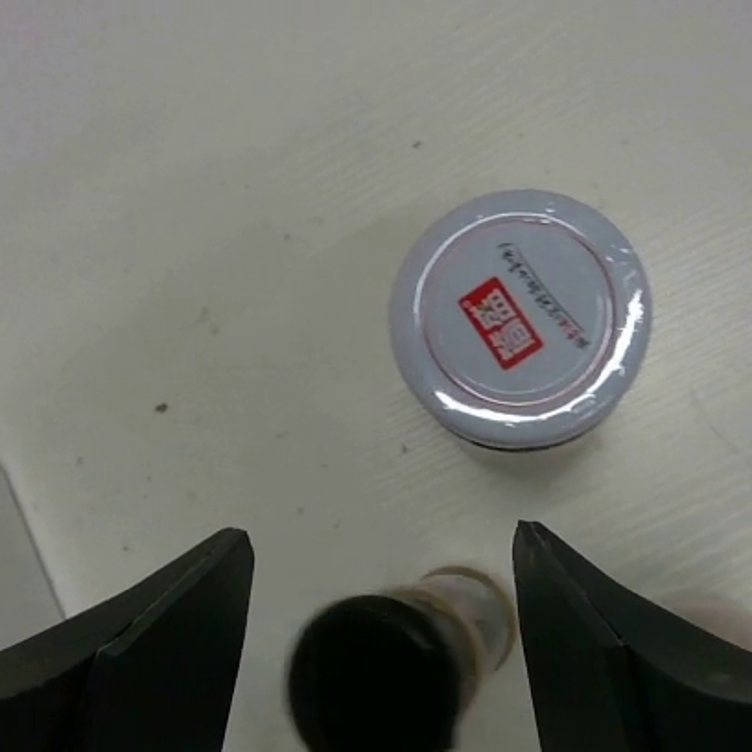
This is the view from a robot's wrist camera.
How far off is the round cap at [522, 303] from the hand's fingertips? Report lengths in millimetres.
66 mm away.
